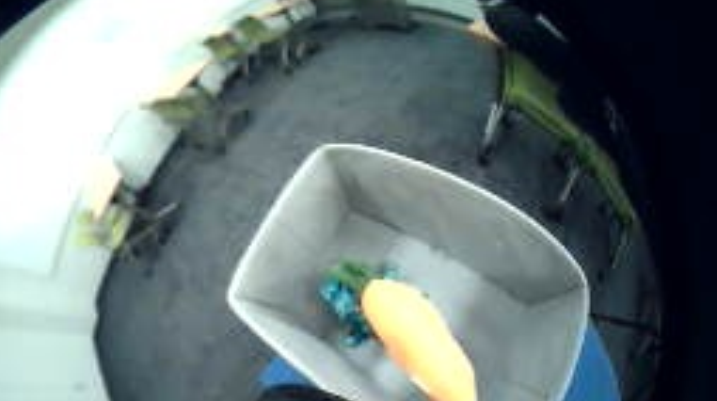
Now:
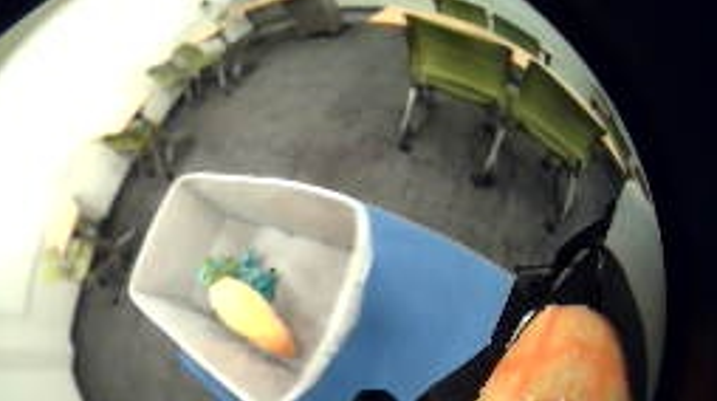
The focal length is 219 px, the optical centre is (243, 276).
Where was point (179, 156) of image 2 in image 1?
[233, 132]
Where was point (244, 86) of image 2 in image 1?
[306, 68]
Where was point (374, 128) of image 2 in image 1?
[450, 135]
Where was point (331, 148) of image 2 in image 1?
[406, 147]
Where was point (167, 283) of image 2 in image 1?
[273, 290]
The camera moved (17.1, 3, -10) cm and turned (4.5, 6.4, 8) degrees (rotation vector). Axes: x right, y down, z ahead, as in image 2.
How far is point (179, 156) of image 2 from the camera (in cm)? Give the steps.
Match in image 1: (233, 132)
Lens distortion: too large to triangulate
Depth by eye ≈ 209.7 cm
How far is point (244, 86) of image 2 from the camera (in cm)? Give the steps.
Match in image 1: (306, 68)
Lens distortion: too large to triangulate
Depth by eye ≈ 192.5 cm
